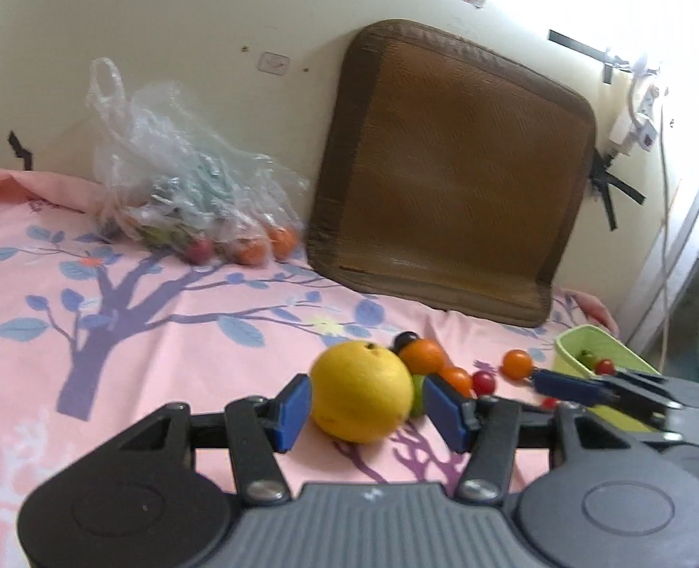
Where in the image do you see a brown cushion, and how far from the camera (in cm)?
[454, 177], 42.1 cm

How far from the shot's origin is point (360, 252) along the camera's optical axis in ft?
1.470

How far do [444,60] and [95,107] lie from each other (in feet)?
1.289

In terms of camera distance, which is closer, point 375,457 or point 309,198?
point 375,457

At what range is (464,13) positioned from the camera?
334 mm

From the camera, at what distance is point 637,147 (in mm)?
437

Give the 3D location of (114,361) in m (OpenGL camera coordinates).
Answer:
(-0.148, -0.046, -0.188)

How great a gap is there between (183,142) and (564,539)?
40.1 cm

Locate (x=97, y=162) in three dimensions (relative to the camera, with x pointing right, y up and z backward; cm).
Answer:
(-26.7, 13.0, -29.9)

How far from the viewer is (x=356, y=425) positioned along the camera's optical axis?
0.597 ft

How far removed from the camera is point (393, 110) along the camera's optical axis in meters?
0.378

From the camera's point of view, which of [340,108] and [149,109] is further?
[340,108]

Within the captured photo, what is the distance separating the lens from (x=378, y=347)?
202mm

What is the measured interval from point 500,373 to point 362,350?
0.190 meters

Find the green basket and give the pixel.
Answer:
(578, 347)

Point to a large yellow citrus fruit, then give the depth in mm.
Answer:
(360,391), 181 mm

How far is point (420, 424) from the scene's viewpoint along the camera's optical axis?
230mm

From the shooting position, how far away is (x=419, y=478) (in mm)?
189

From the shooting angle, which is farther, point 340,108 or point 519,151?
point 519,151

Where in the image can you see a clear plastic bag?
(179,177)

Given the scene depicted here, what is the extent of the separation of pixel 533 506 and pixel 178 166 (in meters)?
0.364
